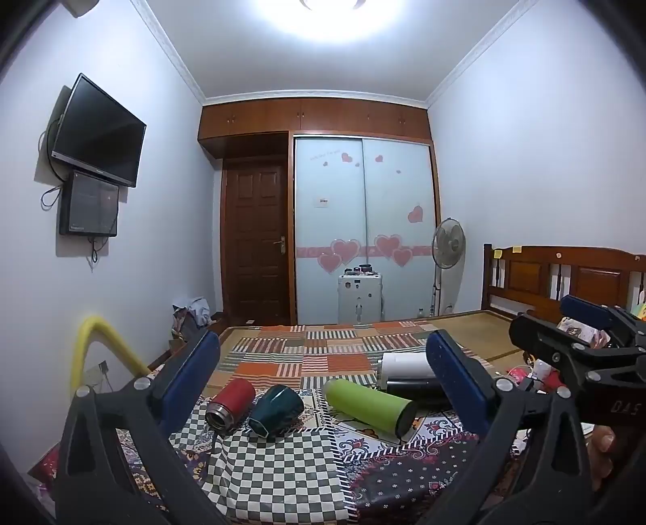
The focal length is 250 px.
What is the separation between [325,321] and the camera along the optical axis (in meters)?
2.408

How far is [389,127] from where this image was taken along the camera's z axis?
2.319 metres

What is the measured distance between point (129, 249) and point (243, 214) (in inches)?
69.40

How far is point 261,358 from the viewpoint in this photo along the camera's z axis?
3.478 feet

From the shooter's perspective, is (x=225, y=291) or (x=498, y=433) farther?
(x=225, y=291)

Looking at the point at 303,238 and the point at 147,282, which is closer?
the point at 147,282

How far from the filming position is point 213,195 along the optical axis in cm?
283.9

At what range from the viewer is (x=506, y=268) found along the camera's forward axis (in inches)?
55.42

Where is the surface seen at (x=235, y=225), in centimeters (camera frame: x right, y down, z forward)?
(-108.3, -42.5, 290.8)

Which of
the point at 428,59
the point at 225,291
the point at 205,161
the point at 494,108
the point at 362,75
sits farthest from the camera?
the point at 225,291

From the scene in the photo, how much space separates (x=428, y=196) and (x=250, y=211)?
2.061 m

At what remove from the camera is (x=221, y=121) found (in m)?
2.193

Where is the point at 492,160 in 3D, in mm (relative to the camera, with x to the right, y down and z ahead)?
(1288, -757, 1455)

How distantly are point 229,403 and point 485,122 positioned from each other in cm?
223.5

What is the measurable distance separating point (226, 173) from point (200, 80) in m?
1.300

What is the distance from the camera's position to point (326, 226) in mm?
2378

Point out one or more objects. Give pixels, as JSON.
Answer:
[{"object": "bedspread", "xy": [274, 476]}]

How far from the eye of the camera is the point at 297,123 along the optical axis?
2254mm
